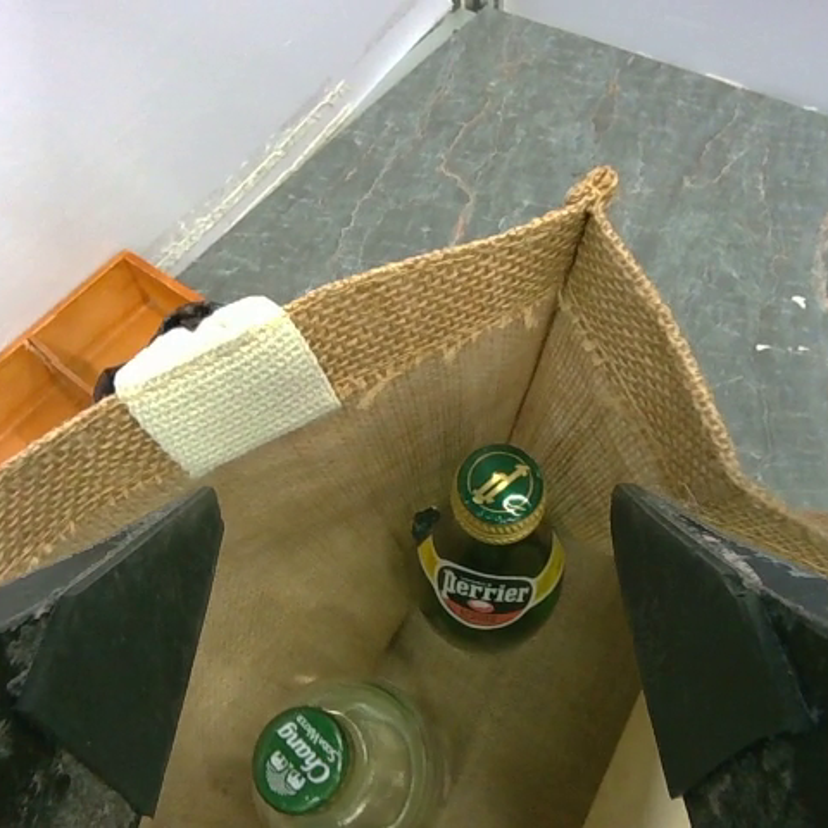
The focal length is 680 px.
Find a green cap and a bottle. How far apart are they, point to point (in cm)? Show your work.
Green cap: pixel (299, 759), depth ≈ 17.7 cm
Bottle: pixel (490, 559), depth ≈ 22.1 cm
Offset in the image plane ≈ 7.0 cm
Depth offset = 22.1 - 17.7 = 4.4 cm
Distance = √(offset in the image plane² + depth offset²) = √(7.0² + 4.4²) = 8.3 cm
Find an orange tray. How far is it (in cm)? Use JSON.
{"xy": [35, 387], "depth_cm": 44.0}
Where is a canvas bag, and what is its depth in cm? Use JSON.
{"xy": [330, 413], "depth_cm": 16.4}
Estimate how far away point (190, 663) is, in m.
0.13
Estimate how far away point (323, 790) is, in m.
0.17
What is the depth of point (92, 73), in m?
0.40
